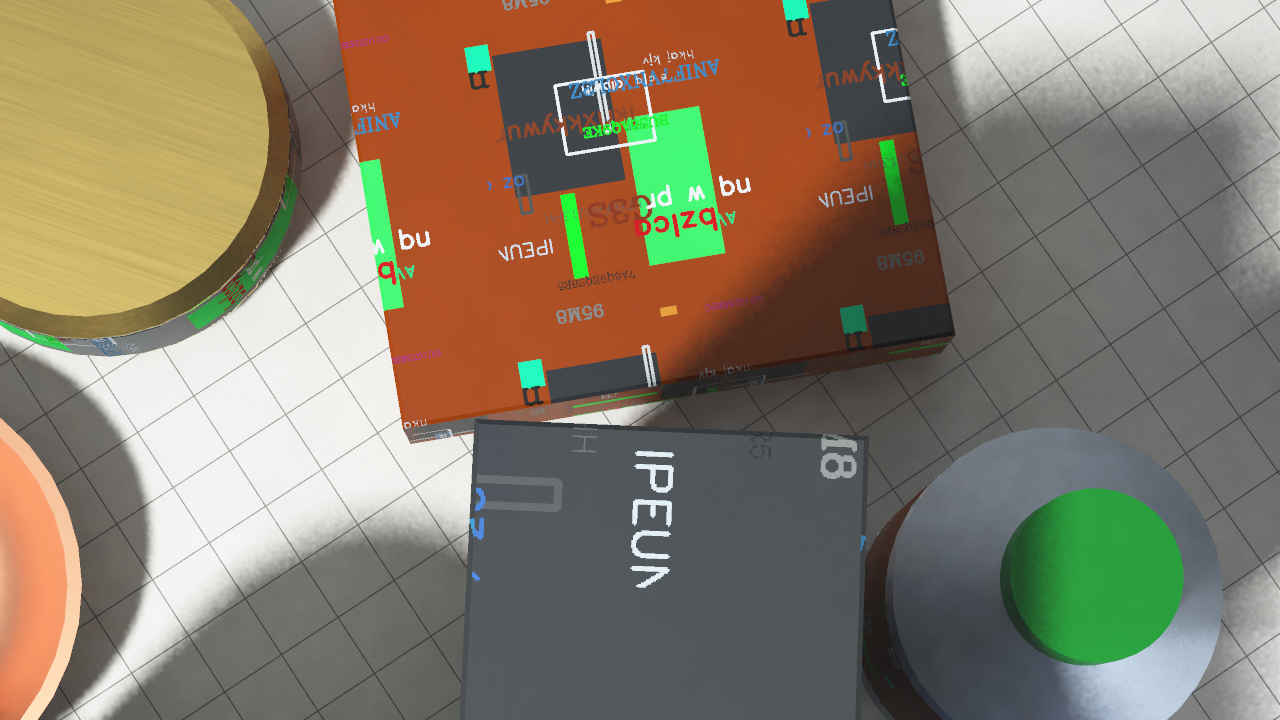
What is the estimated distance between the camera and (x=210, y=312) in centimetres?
64.5

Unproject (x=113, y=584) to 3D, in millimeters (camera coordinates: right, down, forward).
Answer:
(-115, 49, 653)

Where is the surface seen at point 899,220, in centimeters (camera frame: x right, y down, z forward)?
(5.5, -3.0, 63.8)

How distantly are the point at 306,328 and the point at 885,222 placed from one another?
13.0cm

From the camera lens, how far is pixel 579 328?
63.3cm

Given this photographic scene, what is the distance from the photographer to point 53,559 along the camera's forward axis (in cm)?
63.7

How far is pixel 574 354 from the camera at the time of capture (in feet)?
2.08

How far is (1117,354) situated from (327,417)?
176 mm

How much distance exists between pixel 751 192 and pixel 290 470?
11.9cm

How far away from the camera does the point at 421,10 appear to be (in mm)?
643

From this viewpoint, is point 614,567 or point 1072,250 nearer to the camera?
point 614,567

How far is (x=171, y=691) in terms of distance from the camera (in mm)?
650

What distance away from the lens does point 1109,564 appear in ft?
1.69

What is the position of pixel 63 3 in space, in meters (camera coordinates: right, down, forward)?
(-0.123, -0.076, 0.636)

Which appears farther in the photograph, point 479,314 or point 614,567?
point 479,314

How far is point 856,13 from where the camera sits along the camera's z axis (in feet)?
2.11

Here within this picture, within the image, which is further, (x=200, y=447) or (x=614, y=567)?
(x=200, y=447)

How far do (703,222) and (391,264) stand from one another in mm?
67

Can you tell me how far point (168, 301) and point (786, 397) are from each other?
0.450ft

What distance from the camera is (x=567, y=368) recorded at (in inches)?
24.89

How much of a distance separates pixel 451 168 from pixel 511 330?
0.122 ft
